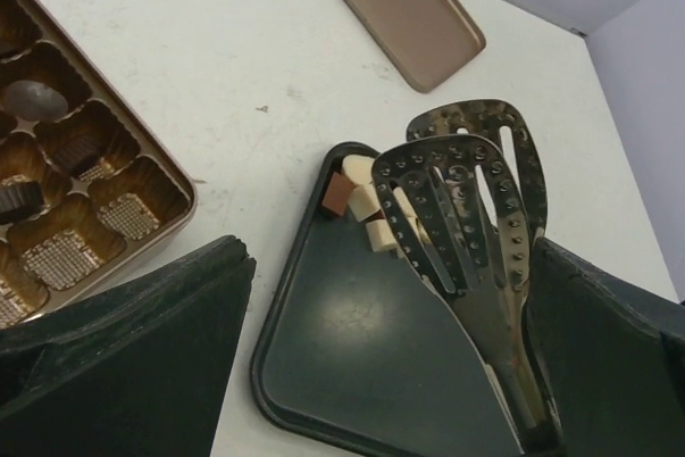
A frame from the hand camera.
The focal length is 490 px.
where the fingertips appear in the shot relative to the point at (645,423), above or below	above
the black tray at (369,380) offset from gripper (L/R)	2 centimeters left
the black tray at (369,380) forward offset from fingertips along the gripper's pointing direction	5 centimeters
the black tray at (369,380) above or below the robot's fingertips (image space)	below
